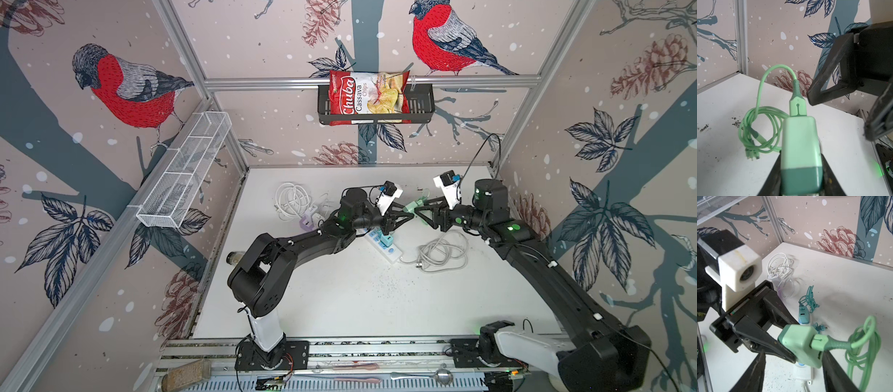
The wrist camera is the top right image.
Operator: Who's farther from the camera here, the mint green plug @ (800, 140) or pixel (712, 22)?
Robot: Pixel (712, 22)
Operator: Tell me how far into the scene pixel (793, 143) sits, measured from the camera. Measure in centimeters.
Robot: 7.4 centimeters
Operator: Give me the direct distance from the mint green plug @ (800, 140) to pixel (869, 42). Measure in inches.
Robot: 4.4 inches
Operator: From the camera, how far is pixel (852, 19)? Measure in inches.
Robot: 16.8 inches
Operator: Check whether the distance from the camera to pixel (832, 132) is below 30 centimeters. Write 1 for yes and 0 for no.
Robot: 0
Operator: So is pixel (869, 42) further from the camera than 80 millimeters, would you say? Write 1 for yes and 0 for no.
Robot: 1
